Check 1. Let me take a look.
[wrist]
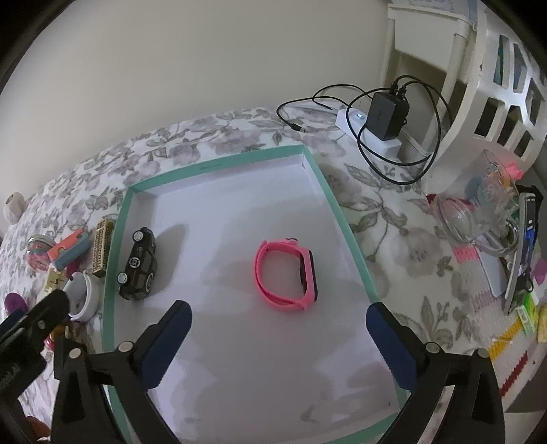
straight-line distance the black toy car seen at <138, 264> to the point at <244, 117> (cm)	32.1
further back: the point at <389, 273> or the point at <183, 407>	point at <389, 273>
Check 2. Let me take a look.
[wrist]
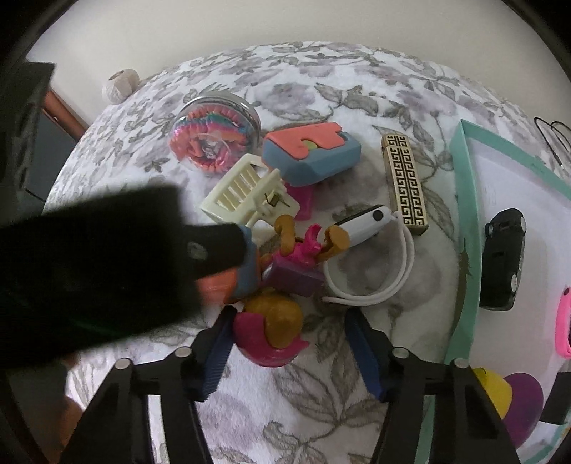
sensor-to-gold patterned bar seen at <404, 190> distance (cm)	12.5
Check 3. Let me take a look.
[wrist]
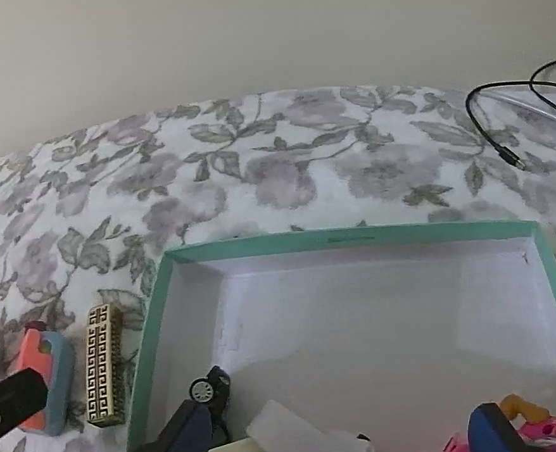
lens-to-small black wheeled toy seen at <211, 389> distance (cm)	17.0
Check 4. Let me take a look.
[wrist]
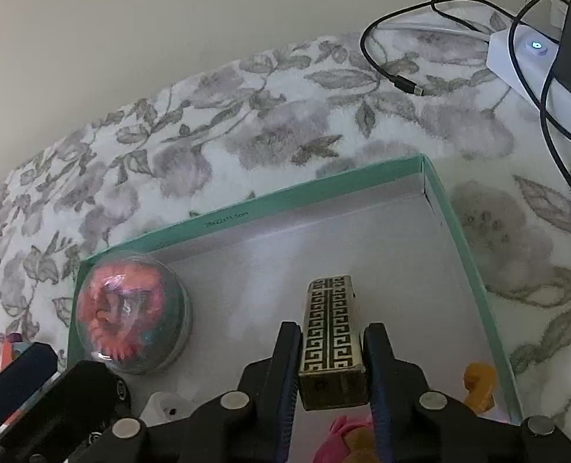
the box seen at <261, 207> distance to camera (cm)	20.2
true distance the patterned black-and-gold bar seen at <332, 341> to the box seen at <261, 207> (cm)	10.5
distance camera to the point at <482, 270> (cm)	16.6
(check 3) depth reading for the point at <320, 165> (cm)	30.7
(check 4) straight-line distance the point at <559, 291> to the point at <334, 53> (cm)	27.0
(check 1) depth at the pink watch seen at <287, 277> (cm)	18.4
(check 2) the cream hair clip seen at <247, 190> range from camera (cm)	13.4
